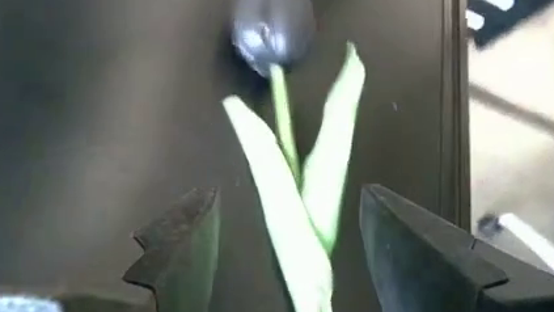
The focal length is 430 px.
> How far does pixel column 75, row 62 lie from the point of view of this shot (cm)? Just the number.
16
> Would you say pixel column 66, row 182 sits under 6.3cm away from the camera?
no
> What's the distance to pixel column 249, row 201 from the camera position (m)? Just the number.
0.17
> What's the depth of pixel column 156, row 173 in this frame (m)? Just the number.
0.16
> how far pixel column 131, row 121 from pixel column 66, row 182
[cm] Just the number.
3
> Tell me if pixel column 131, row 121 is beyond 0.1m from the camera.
yes
